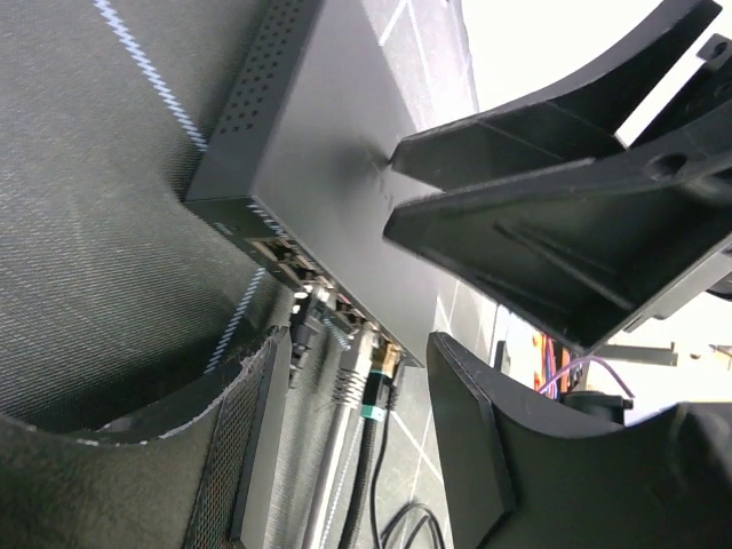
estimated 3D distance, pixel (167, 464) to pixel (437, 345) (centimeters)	8.3
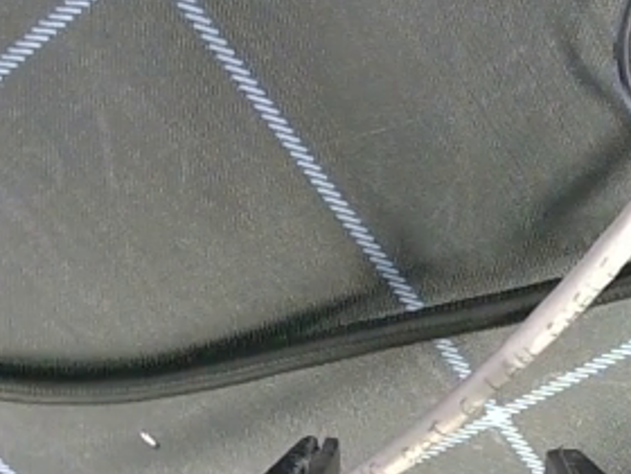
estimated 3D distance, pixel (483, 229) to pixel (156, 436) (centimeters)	8.8
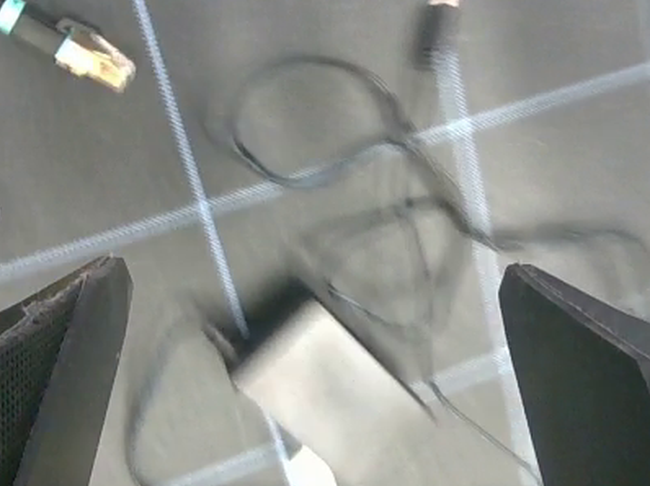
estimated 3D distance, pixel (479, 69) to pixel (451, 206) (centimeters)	5.7
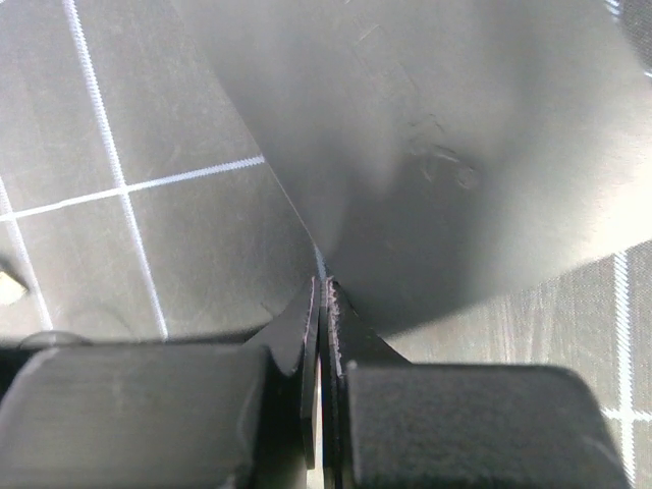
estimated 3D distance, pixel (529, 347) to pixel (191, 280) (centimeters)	15.5
